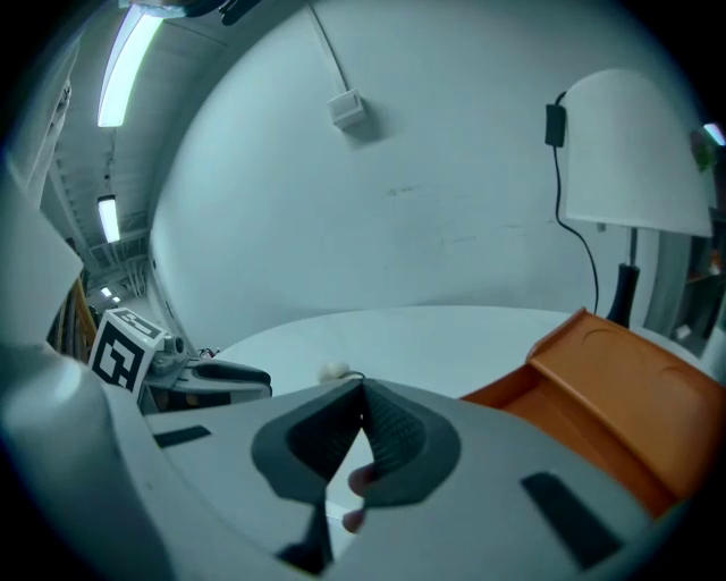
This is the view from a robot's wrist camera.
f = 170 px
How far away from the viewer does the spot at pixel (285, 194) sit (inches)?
I'd say 19.6 in.
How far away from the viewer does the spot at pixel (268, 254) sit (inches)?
I'd say 24.2 in.
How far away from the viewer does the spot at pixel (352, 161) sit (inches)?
I'd say 15.6 in.
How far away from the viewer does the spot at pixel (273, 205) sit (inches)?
I'd say 20.8 in.
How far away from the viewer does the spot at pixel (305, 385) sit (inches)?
I'd say 11.0 in.
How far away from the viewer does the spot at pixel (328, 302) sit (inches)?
I'd say 23.1 in.
